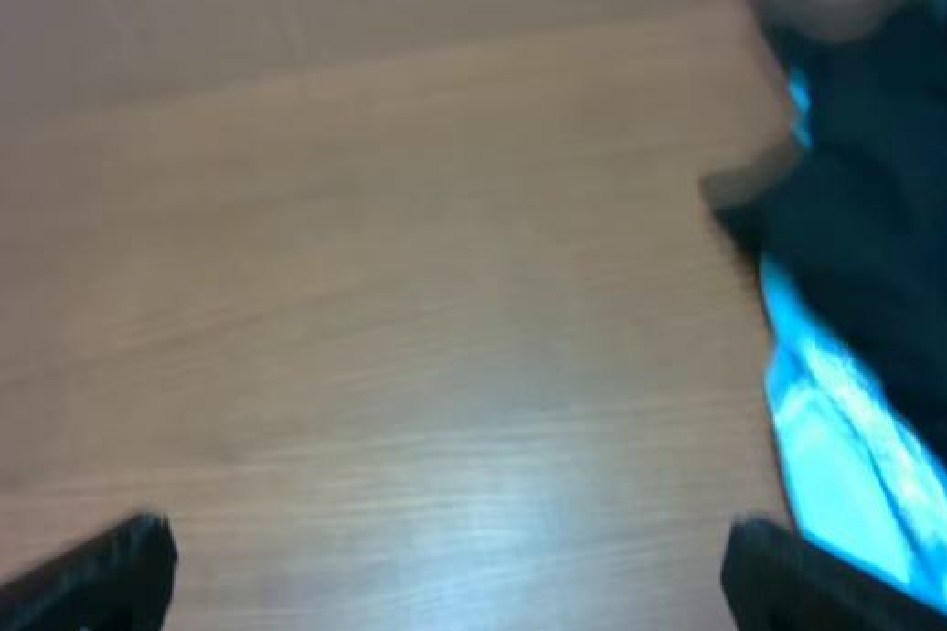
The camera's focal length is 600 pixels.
If I poke the garment at column 894, row 225 on its left side, will it slide toward the centre of the photo? Answer: no
Which half of the photo should I crop off to remove the part of the garment at column 894, row 225, left or right? Answer: right
For someone facing the lens head-on, which arm, right or left, would have to reach across their body to touch the light blue cloth at column 878, row 503? Answer: right
